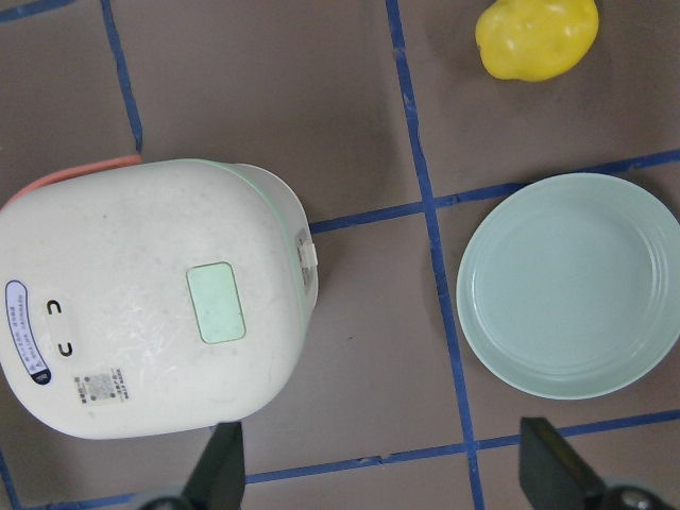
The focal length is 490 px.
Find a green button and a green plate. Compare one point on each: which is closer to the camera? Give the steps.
Green button: pixel (214, 291), depth ~ 27.6 cm
Green plate: pixel (567, 291), depth ~ 44.5 cm
Depths: 27.6 < 44.5
Closer: green button
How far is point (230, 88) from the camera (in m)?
0.440
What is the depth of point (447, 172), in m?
0.440
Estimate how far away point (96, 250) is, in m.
0.276
